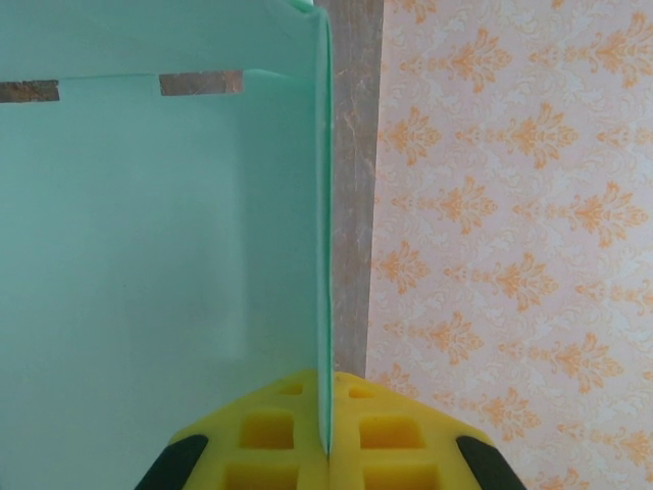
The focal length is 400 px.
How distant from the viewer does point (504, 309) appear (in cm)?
40.8

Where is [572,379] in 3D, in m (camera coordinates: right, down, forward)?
(0.239, 0.136, 0.390)

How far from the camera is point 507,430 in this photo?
16.58 inches

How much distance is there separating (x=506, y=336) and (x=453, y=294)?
2.64 inches

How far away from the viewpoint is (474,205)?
40.8cm

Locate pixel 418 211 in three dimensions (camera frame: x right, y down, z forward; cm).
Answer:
(9.5, -3.2, 43.1)

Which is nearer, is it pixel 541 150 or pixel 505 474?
pixel 505 474

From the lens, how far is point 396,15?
415mm

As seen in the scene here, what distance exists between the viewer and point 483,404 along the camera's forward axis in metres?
0.43

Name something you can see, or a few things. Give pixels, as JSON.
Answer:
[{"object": "paper box", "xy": [153, 265]}]

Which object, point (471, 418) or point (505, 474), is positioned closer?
point (505, 474)

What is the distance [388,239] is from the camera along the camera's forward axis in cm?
44.7

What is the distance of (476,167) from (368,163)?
0.359 ft

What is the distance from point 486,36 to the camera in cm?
38.5

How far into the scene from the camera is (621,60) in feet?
1.13

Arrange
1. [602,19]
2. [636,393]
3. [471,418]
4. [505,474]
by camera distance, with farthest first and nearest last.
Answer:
1. [471,418]
2. [636,393]
3. [602,19]
4. [505,474]

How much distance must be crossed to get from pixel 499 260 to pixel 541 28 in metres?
0.22
